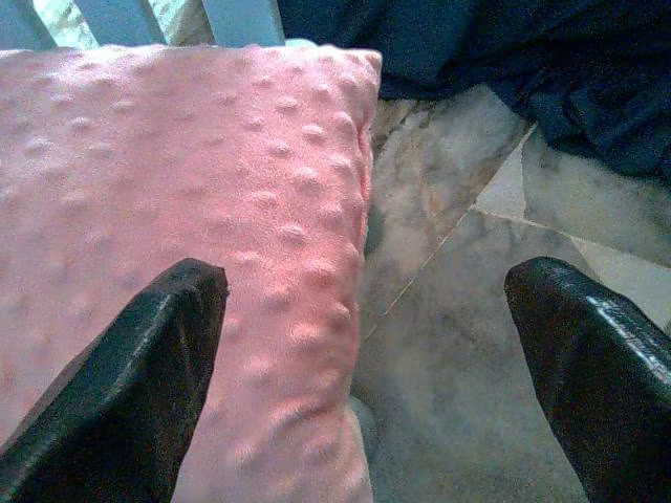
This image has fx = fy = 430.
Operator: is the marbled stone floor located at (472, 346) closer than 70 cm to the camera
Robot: yes
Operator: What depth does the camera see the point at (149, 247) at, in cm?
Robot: 15.0 cm
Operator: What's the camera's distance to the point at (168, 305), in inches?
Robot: 2.9 in
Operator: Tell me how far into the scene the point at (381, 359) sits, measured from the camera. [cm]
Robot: 48.6 cm
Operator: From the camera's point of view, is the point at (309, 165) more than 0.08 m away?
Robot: yes
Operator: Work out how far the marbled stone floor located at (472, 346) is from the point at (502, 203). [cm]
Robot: 18.6 cm
